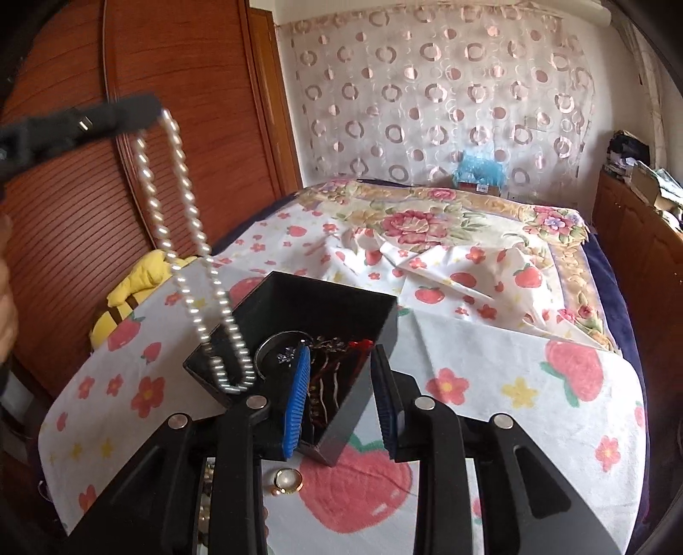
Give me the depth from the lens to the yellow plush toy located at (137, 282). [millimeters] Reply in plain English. 515 millimeters, roughly.
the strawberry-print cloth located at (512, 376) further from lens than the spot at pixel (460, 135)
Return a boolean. false
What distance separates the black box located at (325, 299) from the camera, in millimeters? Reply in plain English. I'd say 232 millimeters.
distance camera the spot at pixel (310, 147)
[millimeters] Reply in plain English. It's about 2038 millimeters away.
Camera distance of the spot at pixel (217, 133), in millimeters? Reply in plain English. Its depth is about 871 millimeters.
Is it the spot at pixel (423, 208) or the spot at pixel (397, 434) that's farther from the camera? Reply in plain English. Looks like the spot at pixel (423, 208).
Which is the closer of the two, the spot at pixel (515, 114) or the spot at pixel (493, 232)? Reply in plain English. The spot at pixel (493, 232) is closest.
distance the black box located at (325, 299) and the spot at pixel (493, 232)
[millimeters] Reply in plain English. Roughly 896 millimeters.
